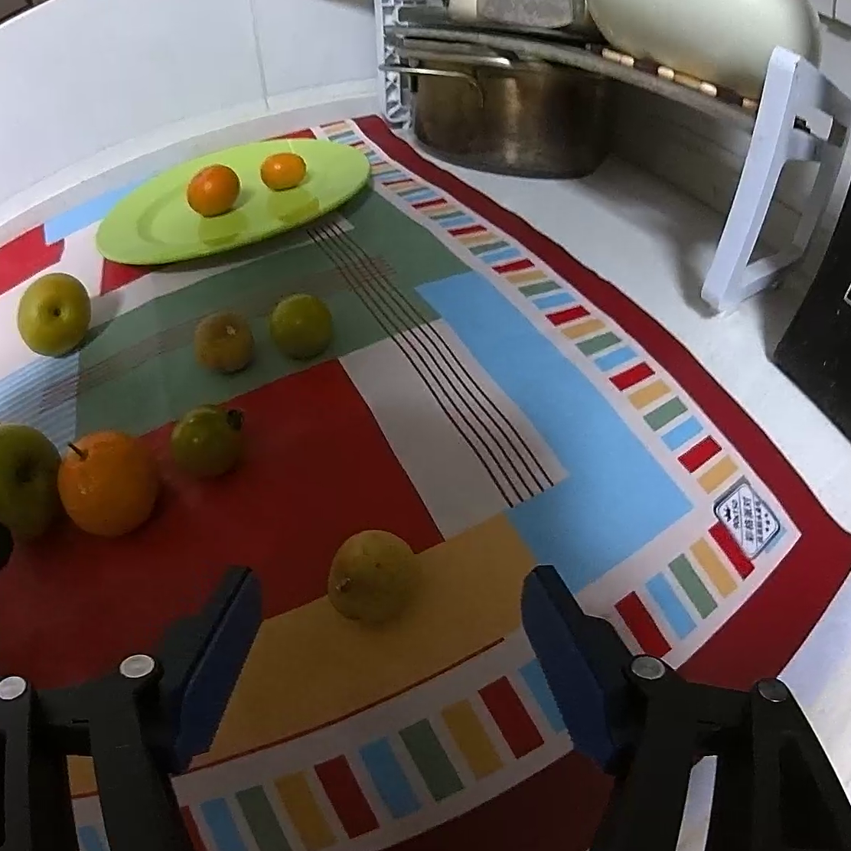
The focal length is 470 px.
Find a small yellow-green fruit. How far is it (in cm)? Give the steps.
Pixel: (373, 577)
Opposite edges: (334, 558), (414, 598)
Size in the image = sqrt((414 - 334)^2 + (598 - 558)^2) = 89 px
True size: about 2.6 cm
Distance from the camera = focal length * true size / size in the image = 470 * 2.6 / 89 = 13.7 cm
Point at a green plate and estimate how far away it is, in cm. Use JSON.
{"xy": [155, 232], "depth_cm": 30.2}
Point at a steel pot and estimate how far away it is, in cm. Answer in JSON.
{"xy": [509, 115], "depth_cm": 29.9}
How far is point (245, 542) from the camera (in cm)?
15.8
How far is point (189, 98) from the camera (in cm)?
33.8
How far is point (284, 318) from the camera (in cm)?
20.0
